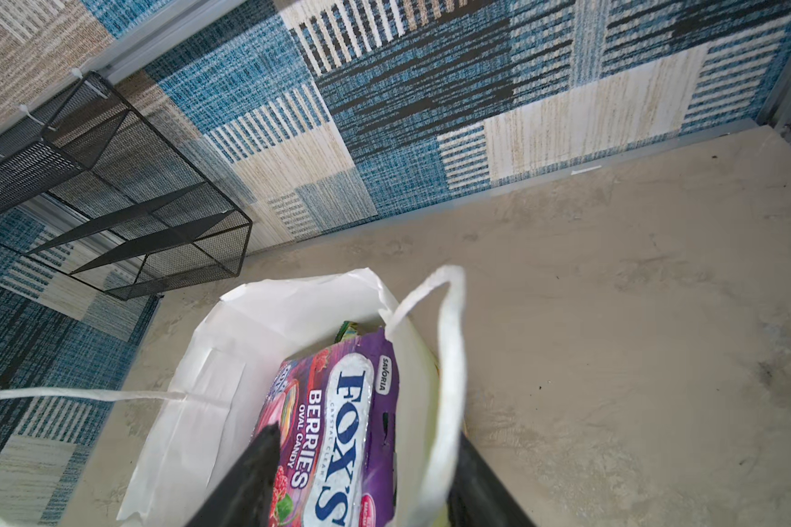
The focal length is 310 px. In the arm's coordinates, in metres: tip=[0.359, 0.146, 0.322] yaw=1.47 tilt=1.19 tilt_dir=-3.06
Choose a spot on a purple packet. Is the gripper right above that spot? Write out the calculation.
Purple packet: pixel (332, 398)
Spot straight below the gripper: (481, 509)
Offset right in the image ≈ -0.052 m
Offset up in the image ≈ 0.044 m
Image right, in the arm's axes = (cos(yaw), sin(yaw)) = (cos(1.47), sin(1.47)) = (0.101, 0.995)
Image up, in the arm's axes = (-sin(yaw), cos(yaw)) = (-0.995, 0.101)
Move = offset right × image right + offset up × image up = -0.052 × (0.101, 0.995) + 0.044 × (-0.995, 0.101) = (-0.049, -0.047) m
Target = tip + move = (0.359, 0.146) + (-0.049, -0.047) = (0.310, 0.099) m
Length of the move = √((-0.049)² + (-0.047)²) = 0.068 m
Lined up (within 0.02 m)? 0.068 ≥ 0.02, so no
